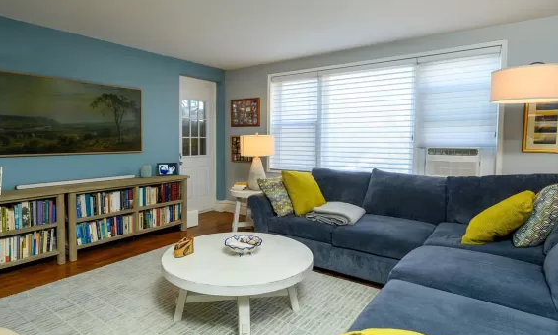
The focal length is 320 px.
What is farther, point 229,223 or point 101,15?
point 229,223

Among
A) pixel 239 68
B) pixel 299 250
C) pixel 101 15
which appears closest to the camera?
pixel 299 250

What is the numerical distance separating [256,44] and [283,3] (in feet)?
3.87

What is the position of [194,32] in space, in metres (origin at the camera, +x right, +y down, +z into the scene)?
(-0.89, -1.43, 3.26)

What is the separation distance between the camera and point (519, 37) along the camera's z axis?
318 centimetres

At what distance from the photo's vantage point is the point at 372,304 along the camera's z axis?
154 centimetres

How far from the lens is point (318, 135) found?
4422 mm

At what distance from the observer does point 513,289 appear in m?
1.72

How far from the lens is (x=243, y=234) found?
8.60 feet

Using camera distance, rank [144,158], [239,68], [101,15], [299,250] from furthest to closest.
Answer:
[239,68] → [144,158] → [101,15] → [299,250]

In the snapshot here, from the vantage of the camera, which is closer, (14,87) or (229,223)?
(14,87)

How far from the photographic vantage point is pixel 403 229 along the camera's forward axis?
9.17 feet

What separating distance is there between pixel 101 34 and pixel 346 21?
2.63 metres

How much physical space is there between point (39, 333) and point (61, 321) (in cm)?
14

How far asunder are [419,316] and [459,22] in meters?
2.91

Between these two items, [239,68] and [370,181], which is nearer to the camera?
[370,181]

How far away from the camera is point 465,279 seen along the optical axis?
1821 mm

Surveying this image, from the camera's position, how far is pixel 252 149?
396 centimetres

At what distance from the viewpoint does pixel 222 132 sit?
5.25m

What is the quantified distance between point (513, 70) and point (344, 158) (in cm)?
213

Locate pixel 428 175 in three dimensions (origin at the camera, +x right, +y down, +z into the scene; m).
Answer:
(1.64, 0.09, 3.69)

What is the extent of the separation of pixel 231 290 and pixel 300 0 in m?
2.22

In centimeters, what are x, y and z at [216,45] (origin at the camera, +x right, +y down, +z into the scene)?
(-76, -147, 376)
